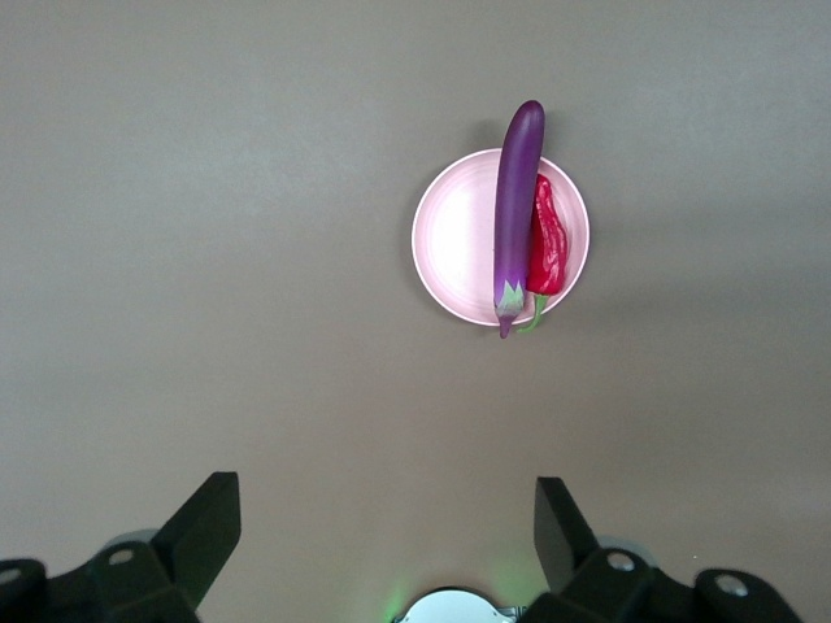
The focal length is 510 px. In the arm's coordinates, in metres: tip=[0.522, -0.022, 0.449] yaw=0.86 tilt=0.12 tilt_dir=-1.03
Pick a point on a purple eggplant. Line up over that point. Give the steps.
Purple eggplant: pixel (526, 130)
Where the gripper would land: (425, 292)
Gap right in the image ~ 0.104 m
Gap up in the image ~ 0.171 m
Image right, in the arm's axes = (cos(yaw), sin(yaw)) = (cos(0.86), sin(0.86)) = (0.652, 0.758)
Image up, in the arm's axes = (-sin(yaw), cos(yaw)) = (-0.758, 0.652)
Move = gap right * image right + gap up * image up = 0.104 * (0.652, 0.758) + 0.171 * (-0.758, 0.652) = (-0.062, 0.190) m
Goal = tip + move = (0.522, -0.022) + (-0.062, 0.190) = (0.460, 0.168) m
Length of the move = sqrt((-0.062)**2 + 0.190**2) = 0.200 m
Lined up before moving (within 0.02 m)? 0.200 >= 0.02, so no
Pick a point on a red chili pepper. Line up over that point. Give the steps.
Red chili pepper: pixel (549, 240)
Where the gripper would land: (425, 292)
Gap right in the image ~ 0.138 m
Gap up in the image ~ 0.062 m
Image right, in the arm's axes = (cos(yaw), sin(yaw)) = (cos(0.86), sin(0.86)) = (0.652, 0.758)
Image up, in the arm's axes = (-sin(yaw), cos(yaw)) = (-0.758, 0.652)
Move = gap right * image right + gap up * image up = 0.138 * (0.652, 0.758) + 0.062 * (-0.758, 0.652) = (0.043, 0.145) m
Goal = tip + move = (0.522, -0.022) + (0.043, 0.145) = (0.565, 0.123) m
Length of the move = sqrt(0.043**2 + 0.145**2) = 0.151 m
Lined up before moving (within 0.02 m)? 0.151 >= 0.02, so no
